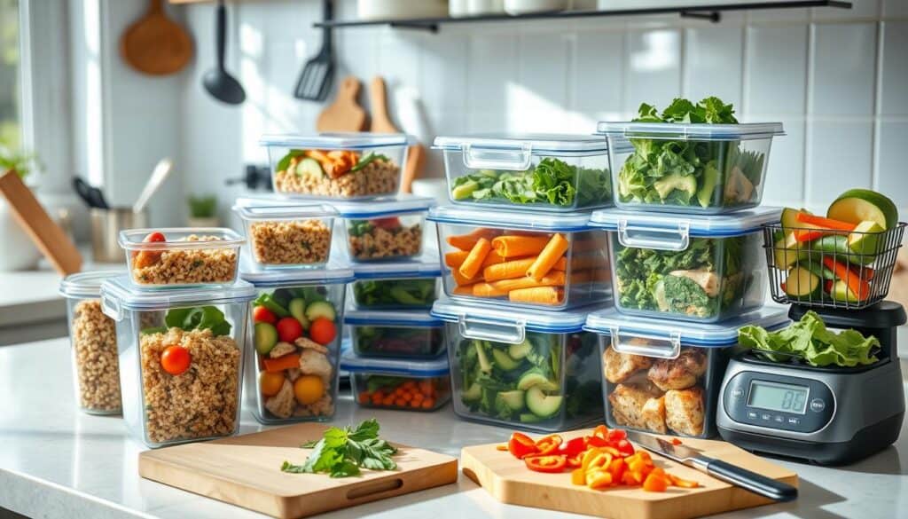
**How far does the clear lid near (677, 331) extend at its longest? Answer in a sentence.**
End to end, the clear lid near (677, 331) spans about 0.6ft.

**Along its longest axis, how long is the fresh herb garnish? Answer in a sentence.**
The longest side of the fresh herb garnish is approximately 0.3ft.

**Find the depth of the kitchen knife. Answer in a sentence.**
From the look of it, the kitchen knife is 4.7ft from the camera.

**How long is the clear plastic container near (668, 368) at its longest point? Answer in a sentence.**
The longest visible dimension of the clear plastic container near (668, 368) is 0.6ft.

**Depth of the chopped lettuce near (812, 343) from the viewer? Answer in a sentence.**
The camera's distance to the chopped lettuce near (812, 343) comes out to 5.0ft.

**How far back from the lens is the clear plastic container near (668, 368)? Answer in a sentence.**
From the lens, the clear plastic container near (668, 368) is about 5.2ft away.

